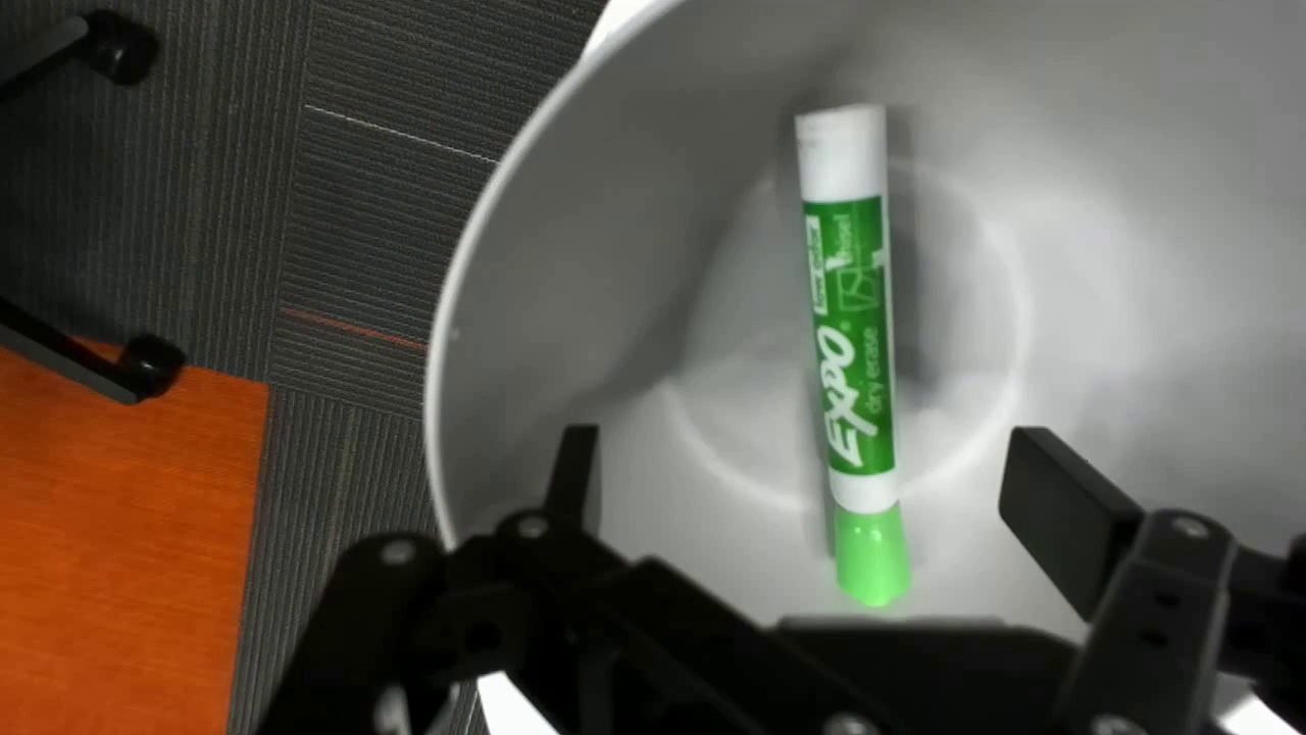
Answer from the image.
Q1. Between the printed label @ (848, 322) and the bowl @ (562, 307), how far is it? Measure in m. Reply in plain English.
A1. Between the bowl and the printed label, the distance is 0.062 m.

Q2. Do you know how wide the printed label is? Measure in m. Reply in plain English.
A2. The printed label is roughly 0.015 m across.

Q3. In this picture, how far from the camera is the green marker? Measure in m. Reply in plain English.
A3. The z-distance from the camera to the green marker is 0.166 m.

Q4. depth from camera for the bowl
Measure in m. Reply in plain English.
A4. The z-distance from the camera to the bowl is 0.155 m.

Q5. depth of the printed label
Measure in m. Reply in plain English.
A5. The z-distance from the camera to the printed label is 0.163 m.

